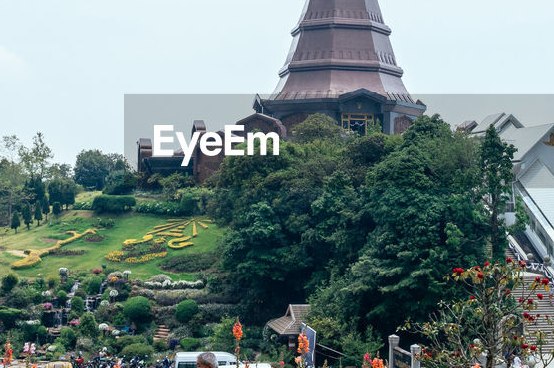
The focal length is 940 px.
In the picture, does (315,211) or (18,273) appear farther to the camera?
(18,273)

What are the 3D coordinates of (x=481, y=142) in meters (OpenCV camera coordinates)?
(6.88, -1.39, 31.37)

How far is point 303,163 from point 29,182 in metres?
23.4

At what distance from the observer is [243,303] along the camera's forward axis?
32577 millimetres

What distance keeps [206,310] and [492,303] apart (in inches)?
865

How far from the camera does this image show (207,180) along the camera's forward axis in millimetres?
43106

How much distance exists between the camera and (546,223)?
31705 millimetres

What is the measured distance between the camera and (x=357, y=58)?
1907 inches

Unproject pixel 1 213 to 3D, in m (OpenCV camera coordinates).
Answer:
(-14.36, 1.51, 49.96)

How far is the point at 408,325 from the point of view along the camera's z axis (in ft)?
83.3

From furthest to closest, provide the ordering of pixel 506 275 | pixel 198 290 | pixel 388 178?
pixel 198 290, pixel 388 178, pixel 506 275

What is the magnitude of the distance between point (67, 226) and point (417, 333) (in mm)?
23638

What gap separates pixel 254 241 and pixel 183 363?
25.4 feet

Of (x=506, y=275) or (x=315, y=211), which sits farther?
(x=315, y=211)

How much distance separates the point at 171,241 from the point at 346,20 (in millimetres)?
16271

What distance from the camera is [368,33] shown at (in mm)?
49280

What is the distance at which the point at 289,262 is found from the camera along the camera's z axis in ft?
102

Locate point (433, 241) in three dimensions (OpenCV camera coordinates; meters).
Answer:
(4.40, 1.60, 26.35)

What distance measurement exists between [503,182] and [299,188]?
7.05 metres

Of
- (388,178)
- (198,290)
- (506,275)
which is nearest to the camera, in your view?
(506,275)

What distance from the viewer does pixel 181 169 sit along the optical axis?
48723 millimetres

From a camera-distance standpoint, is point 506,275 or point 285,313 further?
point 285,313

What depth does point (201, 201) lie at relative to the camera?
146 ft
